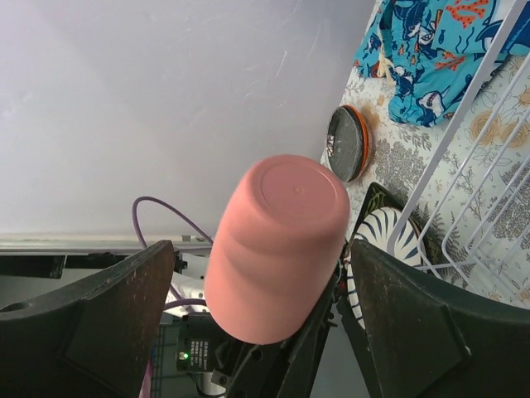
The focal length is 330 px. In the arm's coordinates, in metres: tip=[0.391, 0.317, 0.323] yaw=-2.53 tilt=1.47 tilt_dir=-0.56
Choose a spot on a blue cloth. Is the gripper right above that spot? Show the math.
Blue cloth: pixel (435, 41)
Spot straight below the gripper: (262, 244)
Error right in the picture ~ -0.107 m (measured in the arm's xy plane; from this camera angle, the point appears right of the landing spot)
Error up in the picture ~ 0.267 m
Picture right, in the arm's axes = (cos(yaw), sin(yaw)) = (cos(-2.53), sin(-2.53)) = (-0.819, -0.574)
Picture up, in the arm's axes = (-sin(yaw), cos(yaw)) = (0.574, -0.819)
Move = error right * picture right + error up * picture up = -0.107 * (-0.819, -0.574) + 0.267 * (0.574, -0.819) = (0.241, -0.157) m
Goal = tip + move = (0.391, 0.317) + (0.241, -0.157) = (0.632, 0.160) m
Length of the move = sqrt(0.241**2 + (-0.157)**2) = 0.288 m
Lined up (within 0.02 m)? 0.288 >= 0.02, so no
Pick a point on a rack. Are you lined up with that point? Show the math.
Rack: pixel (479, 253)
Spot straight below the gripper: (262, 244)
Error right in the picture ~ -0.161 m (measured in the arm's xy plane; from this camera angle, the point appears right of the landing spot)
Error up in the picture ~ 0.026 m (measured in the arm's xy plane; from this camera angle, the point appears below the landing spot)
Picture right, in the arm's axes = (cos(yaw), sin(yaw)) = (cos(-2.53), sin(-2.53)) = (-0.819, -0.574)
Picture up, in the arm's axes = (-sin(yaw), cos(yaw)) = (0.574, -0.819)
Move = error right * picture right + error up * picture up = -0.161 * (-0.819, -0.574) + 0.026 * (0.574, -0.819) = (0.147, 0.071) m
Goal = tip + move = (0.391, 0.317) + (0.147, 0.071) = (0.538, 0.388) m
Length of the move = sqrt(0.147**2 + 0.071**2) = 0.163 m
Lined up (within 0.02 m)? 0.163 >= 0.02, so no
